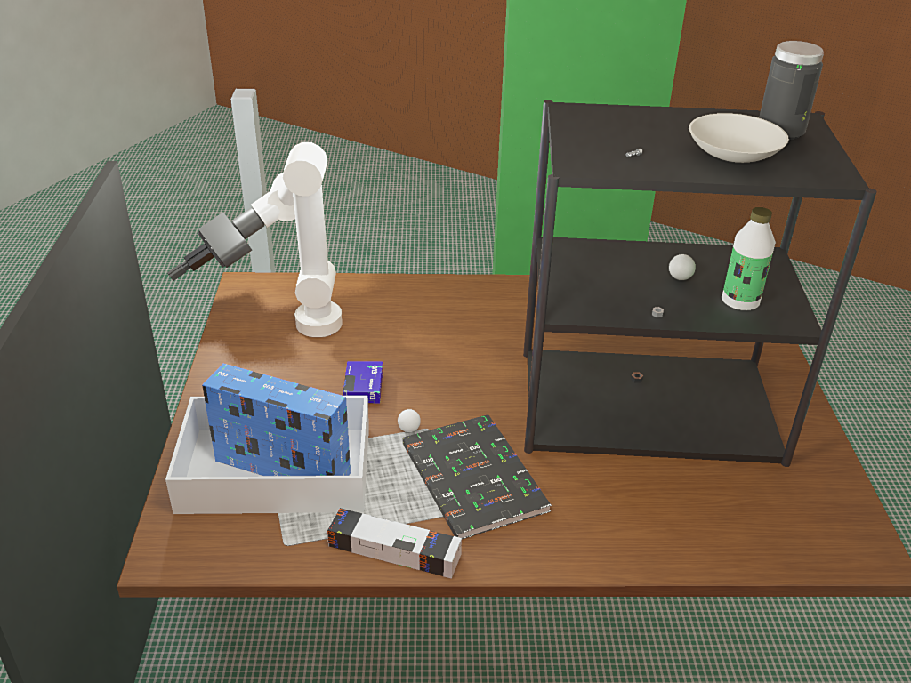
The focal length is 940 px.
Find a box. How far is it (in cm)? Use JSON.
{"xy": [395, 542], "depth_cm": 140.3}
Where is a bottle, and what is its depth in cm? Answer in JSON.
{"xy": [750, 261], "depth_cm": 146.5}
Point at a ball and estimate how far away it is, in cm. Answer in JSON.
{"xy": [681, 267], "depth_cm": 155.7}
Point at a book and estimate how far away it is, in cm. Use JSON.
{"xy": [475, 477], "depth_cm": 155.1}
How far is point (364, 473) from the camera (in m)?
1.517
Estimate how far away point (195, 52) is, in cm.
442.5
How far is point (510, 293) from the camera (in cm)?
202.7
